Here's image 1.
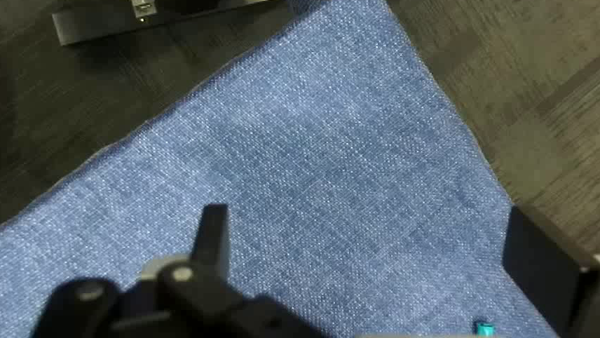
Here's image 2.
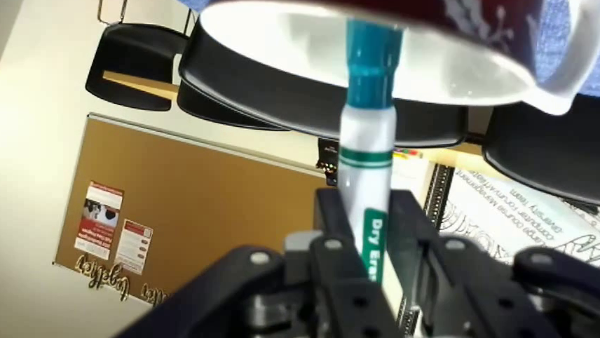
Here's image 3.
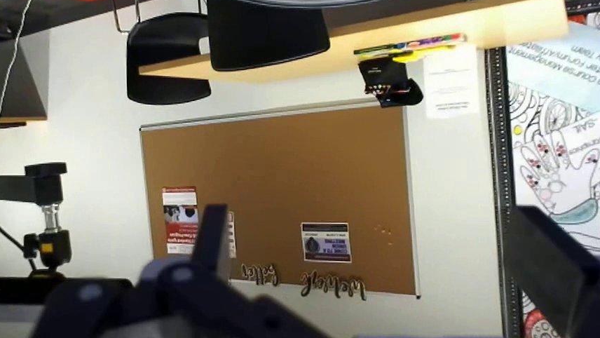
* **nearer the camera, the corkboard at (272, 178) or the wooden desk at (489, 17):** wooden desk
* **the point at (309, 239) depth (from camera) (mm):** 2943
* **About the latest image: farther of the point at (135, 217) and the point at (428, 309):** point at (135, 217)
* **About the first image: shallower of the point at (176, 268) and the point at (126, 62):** point at (176, 268)
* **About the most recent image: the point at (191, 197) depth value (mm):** 3322
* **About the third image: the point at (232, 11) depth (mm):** 1652
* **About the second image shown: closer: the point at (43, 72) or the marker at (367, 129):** marker at (367, 129)
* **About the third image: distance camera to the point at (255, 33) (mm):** 1628
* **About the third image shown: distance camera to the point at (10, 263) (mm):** 4215
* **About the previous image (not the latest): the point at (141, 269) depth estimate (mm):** 3081
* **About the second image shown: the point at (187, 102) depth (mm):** 1672
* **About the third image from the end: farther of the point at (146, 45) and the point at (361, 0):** point at (146, 45)
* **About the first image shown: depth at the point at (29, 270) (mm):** 464
